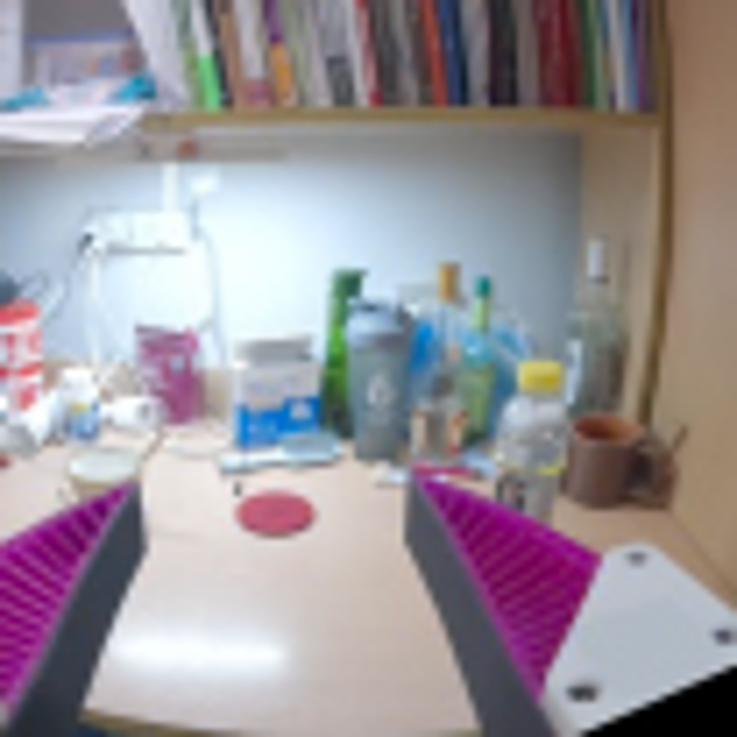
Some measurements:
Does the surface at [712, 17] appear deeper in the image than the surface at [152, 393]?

No.

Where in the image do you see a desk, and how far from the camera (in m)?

[272, 634], 0.539 metres

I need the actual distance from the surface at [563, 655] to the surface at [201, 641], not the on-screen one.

0.515 metres.

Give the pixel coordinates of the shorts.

Not visible.

